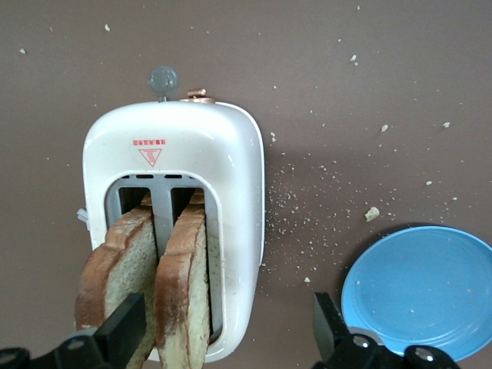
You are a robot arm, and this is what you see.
which direction should the robot hand go, and how much, to face the bread slice at pixel [181, 280] straight on
Report lengths in cm.
Correction is 3 centimetres to the left and 1 centimetre up.
Is the blue plate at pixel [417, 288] left or right of the gripper, and by how much in cm?
Close to 23 centimetres to the right.
How much more forward travel do the fingers need to be level with the blue plate in cm?
Looks like 21 centimetres.
